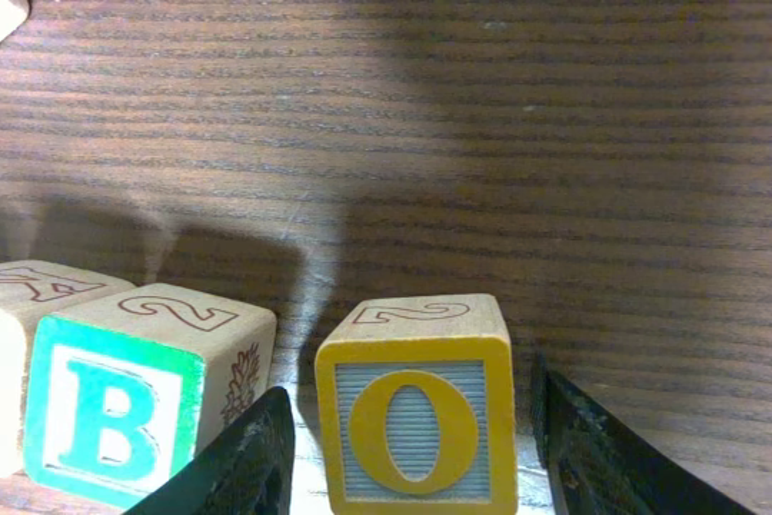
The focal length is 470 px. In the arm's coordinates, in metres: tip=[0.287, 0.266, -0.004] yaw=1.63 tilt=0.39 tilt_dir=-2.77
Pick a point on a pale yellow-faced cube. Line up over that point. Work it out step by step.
Pale yellow-faced cube: at (6, 293)
Spot straight below the gripper: (403, 425)
Gap right in the picture ≈ -0.069 m
Gap up in the picture ≈ 0.028 m
Picture right, in the arm's axes = (cos(yaw), sin(yaw)) = (cos(1.63), sin(1.63)) = (-0.059, 0.998)
Picture up, in the arm's axes = (-sin(yaw), cos(yaw)) = (-0.998, -0.059)
Move = gap right × picture right + gap up × picture up = -0.069 × (-0.059, 0.998) + 0.028 × (-0.998, -0.059) = (-0.024, -0.071) m
Target = tip + move = (0.287, 0.266) + (-0.024, -0.071) = (0.263, 0.195) m
Distance to move = √((-0.024)² + (-0.071)²) = 0.075 m
Lined up before the move (within 0.02 m)? 0.075 ≥ 0.02, so no
